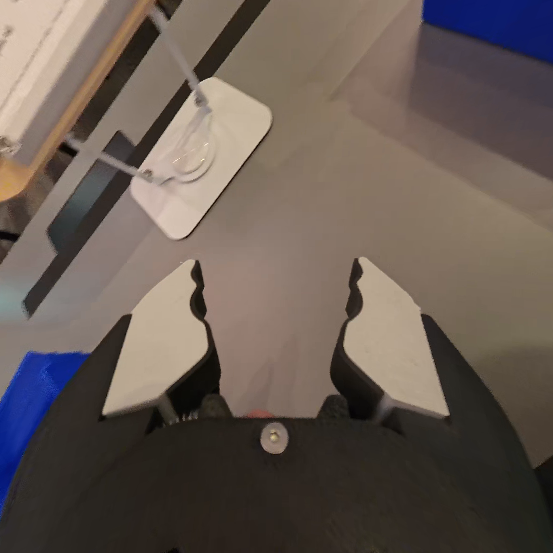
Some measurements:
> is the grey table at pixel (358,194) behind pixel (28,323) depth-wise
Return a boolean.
False
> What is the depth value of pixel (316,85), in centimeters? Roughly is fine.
About 30 cm.
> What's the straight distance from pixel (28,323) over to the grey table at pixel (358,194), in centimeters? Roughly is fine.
The distance is about 62 cm.
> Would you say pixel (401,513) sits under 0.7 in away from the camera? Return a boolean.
False
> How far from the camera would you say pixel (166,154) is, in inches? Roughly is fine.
The camera is 14 in from pixel (166,154).
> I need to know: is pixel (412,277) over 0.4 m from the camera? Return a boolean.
False
